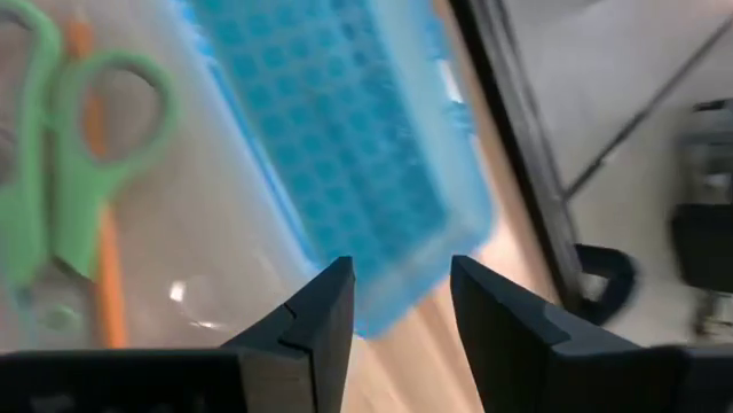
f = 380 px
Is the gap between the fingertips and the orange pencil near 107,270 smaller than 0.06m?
No
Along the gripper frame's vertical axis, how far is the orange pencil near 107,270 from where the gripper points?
0.023m down
